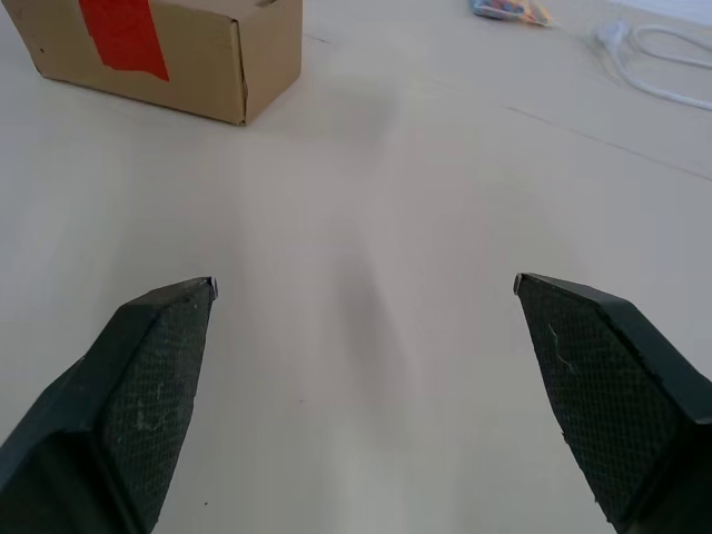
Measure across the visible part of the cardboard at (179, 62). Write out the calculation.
Physical span ≈ 15.9 cm
Opposite edges: (35, 62), (299, 62)
Span in pixels = 299 - 35 = 264 px
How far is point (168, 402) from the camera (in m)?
0.073
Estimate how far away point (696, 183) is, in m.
0.272
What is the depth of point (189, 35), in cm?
22.2
